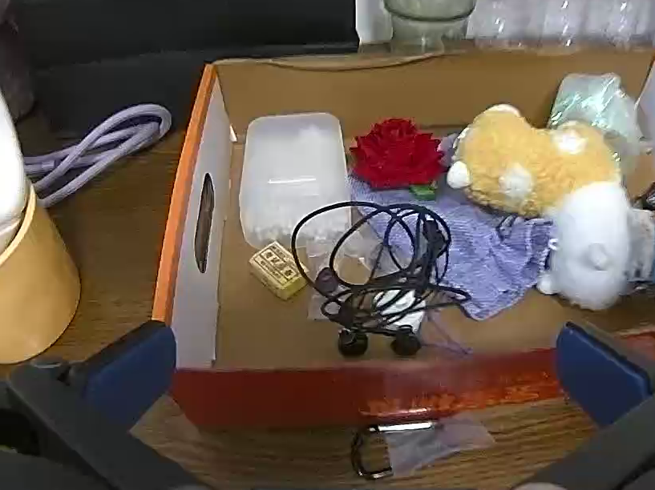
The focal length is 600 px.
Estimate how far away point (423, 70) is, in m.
0.402
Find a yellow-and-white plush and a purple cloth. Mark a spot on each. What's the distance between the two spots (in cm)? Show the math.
Yellow-and-white plush: pixel (511, 165), depth ≈ 32.5 cm
Purple cloth: pixel (497, 251), depth ≈ 33.2 cm
Gap in the image plane ≈ 4.9 cm
Depth gap = 33.2 - 32.5 = 0.7 cm
Distance = √(gap in the image plane² + depth gap²) = √(4.9² + 0.7²) = 4.9 cm
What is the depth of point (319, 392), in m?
0.241
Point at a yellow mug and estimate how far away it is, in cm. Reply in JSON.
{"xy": [7, 313], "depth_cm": 27.2}
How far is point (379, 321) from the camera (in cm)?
31.0
